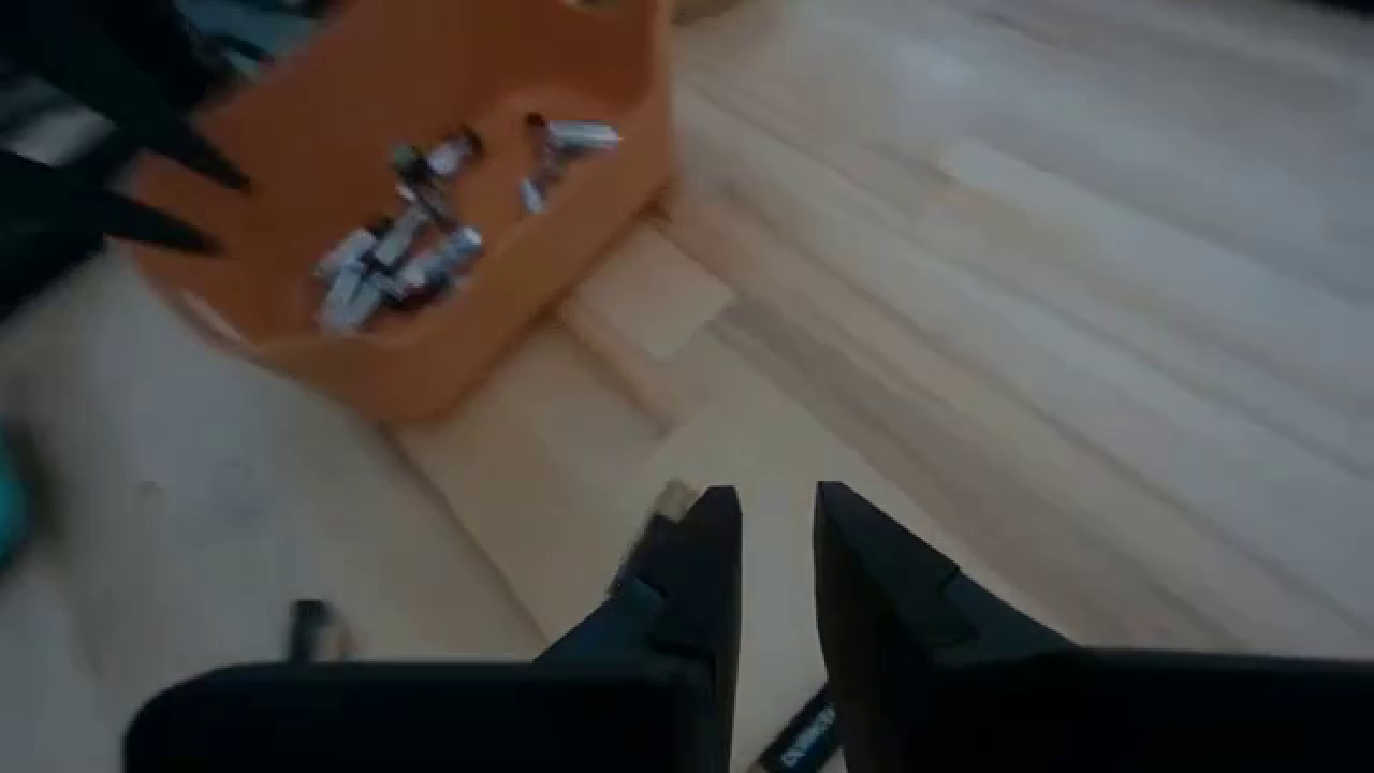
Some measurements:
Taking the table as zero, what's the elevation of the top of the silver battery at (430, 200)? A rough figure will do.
4 centimetres.
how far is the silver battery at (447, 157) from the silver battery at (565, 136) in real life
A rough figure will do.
6 centimetres.
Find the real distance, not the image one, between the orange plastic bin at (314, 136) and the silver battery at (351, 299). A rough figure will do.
7 centimetres.
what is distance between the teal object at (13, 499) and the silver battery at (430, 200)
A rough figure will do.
21 centimetres.
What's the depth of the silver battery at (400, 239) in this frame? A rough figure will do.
32 centimetres.
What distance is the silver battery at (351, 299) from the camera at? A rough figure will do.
31 centimetres.
